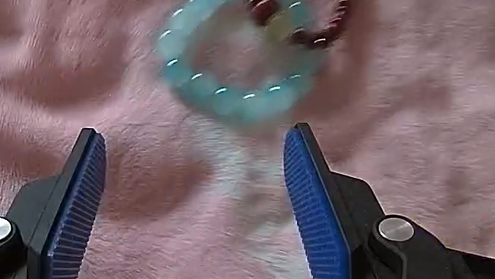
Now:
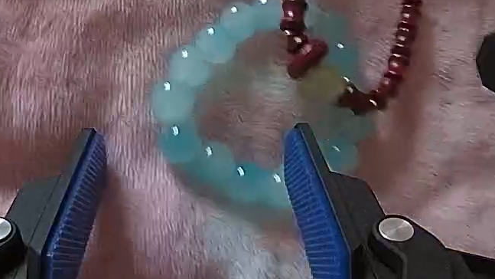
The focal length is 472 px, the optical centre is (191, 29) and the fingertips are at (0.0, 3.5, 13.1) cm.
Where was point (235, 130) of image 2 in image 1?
[217, 64]
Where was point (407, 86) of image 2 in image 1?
[353, 32]
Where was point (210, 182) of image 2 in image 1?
[199, 99]
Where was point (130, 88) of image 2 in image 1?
[142, 37]
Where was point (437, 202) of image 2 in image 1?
[388, 121]
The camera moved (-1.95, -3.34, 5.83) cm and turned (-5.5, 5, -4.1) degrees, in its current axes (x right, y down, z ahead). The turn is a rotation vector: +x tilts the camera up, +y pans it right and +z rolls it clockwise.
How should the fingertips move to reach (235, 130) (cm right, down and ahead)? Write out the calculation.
Match in image 1: (217, 64)
Lens distortion: small
Corrected for the turn = (217, 64) rotated by (5.5, -5, 4.1) degrees = (175, 19)
Shift in y = 19 - 130 = -111 px
Pixels from centre = 19 - 29 = -10 px
Depth = (focal length × move down - pixels from centre × move ahead) / shift = (472 × (-3.34) - (-10) × 5.83) / (-111) = (-1576.48 - (-58.3)) / (-111) = -1518.18 / (-111) = 13.7 cm
Right of the camera = (x - centre x) × depth / focal length = (235 - 191) × 13.7 / 472 = 1.3 cm
Down from the camera = (y - centre y) × depth / focal length = (130 - 29) × 13.7 / 472 = 2.9 cm
Offset = (right, down, depth) - fingertips = (1.3, 2.9, 13.7) - (0.0, 3.5, 13.1) = (1.3, -0.6, 0.6) cm
Is that point where the fingertips would close? maybe
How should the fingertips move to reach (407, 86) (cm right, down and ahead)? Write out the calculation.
Match in image 1: (353, 32)
Lens distortion: too large to triangulate
Depth by eye ≈ 15.1 cm
Right of the camera ≈ 7.5 cm
Down from the camera ≈ 2.0 cm
Offset = (right, down, depth) - fingertips = (7.5, 2.0, 15.1) - (0.0, 3.5, 13.1) = (7.5, -1.5, 2.0) cm
Is that point where the fingertips would close? no
